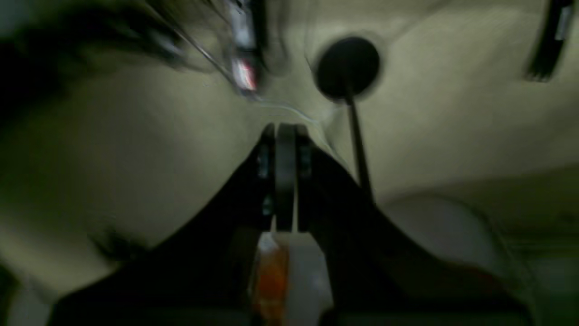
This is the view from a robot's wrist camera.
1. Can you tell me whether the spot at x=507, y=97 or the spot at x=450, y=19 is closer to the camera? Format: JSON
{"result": "spot at x=450, y=19"}
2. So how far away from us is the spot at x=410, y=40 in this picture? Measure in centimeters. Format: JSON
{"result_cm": 23.5}
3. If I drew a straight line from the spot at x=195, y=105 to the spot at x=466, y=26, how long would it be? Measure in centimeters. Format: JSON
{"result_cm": 28.7}
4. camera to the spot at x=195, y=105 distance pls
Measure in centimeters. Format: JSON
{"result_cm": 29.2}
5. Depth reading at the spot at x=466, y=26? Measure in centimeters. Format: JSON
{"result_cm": 22.5}
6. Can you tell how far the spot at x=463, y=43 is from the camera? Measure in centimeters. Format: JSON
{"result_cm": 23.3}
